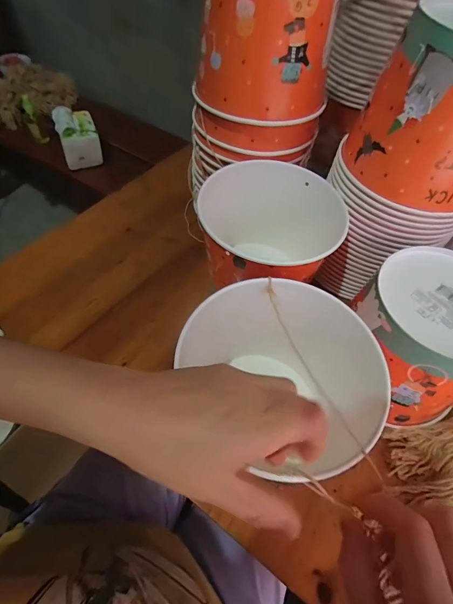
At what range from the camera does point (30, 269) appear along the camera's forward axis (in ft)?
1.50

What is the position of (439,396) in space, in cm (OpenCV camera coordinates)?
(20.0, 8.9, 31.3)

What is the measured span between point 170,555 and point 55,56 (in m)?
1.74

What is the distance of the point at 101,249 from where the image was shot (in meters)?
0.48

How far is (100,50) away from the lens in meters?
1.33

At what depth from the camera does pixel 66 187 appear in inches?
62.74

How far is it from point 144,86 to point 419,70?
4.612ft

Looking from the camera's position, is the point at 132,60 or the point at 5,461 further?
the point at 132,60

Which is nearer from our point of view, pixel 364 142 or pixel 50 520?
pixel 364 142

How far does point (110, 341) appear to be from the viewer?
406mm

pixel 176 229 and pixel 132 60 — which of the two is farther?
pixel 132 60

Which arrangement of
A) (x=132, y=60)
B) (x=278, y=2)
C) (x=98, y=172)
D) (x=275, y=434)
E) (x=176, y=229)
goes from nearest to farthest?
(x=275, y=434) → (x=278, y=2) → (x=176, y=229) → (x=98, y=172) → (x=132, y=60)

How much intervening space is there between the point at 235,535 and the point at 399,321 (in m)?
0.24

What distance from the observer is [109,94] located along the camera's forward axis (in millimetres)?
1475

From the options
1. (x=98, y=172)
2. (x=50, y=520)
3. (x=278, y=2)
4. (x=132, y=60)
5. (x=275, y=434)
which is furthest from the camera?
(x=132, y=60)

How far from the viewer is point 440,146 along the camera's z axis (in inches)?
11.59

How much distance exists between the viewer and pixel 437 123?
0.28 meters

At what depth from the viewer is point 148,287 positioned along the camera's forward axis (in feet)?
1.48

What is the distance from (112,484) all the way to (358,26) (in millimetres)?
698

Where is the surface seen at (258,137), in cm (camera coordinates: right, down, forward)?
(3.7, -19.3, 39.0)

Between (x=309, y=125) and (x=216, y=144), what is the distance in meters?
0.12

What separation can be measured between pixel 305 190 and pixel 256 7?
0.610 feet

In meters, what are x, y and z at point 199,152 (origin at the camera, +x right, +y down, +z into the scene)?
(-0.035, -0.199, 0.442)
